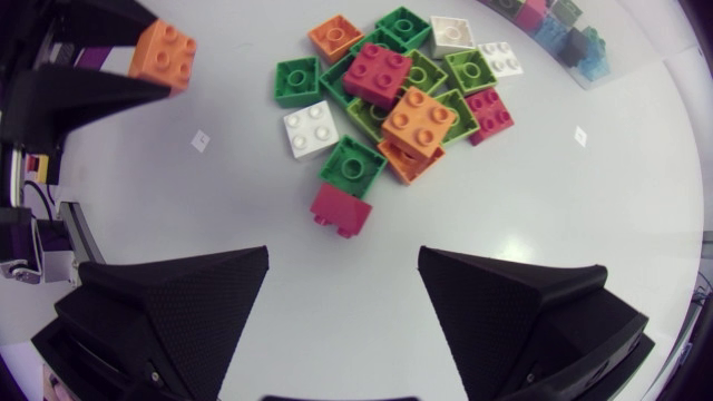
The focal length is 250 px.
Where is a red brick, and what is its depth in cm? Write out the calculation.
Location: (341, 208)
Opposite edges: (315, 199), (363, 223)
Size in the image = √((363 − 315)² + (223 − 199)²) = 54 px
Actual size ≈ 3.1 cm
Depth = focal length × actual size / size in the image = 250 × 3.1 / 54 = 14.4 cm
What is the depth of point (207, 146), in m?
0.194
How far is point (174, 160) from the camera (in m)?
0.198
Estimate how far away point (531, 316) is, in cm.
3.8
